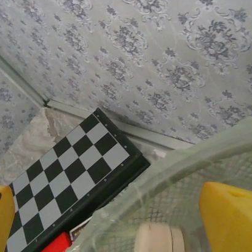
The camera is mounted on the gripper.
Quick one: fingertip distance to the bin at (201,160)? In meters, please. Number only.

0.047

